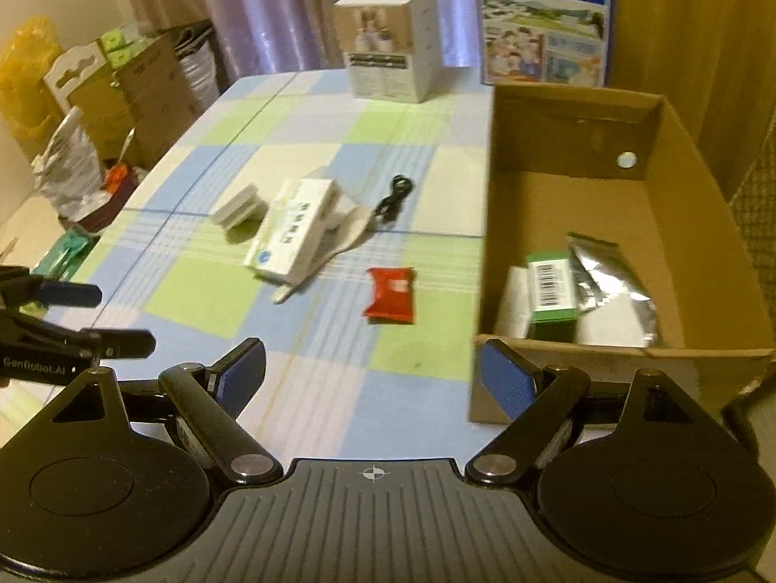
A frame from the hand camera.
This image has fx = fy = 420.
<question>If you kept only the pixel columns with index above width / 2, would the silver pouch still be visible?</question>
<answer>yes</answer>
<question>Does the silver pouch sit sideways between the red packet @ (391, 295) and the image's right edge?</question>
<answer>yes</answer>
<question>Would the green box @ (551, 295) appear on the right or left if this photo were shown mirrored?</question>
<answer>left</answer>
